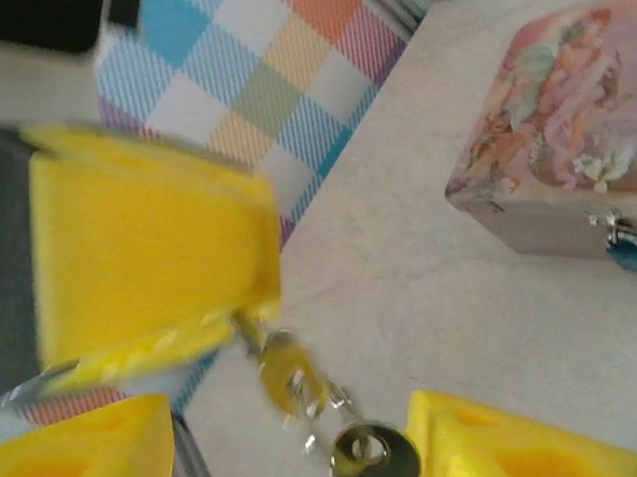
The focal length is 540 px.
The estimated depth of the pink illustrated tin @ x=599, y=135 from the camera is 34.4 cm.
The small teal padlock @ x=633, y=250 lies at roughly 34.1 cm from the camera.
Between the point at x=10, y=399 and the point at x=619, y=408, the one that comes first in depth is the point at x=10, y=399.
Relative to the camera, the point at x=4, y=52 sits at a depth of 12.5 cm.
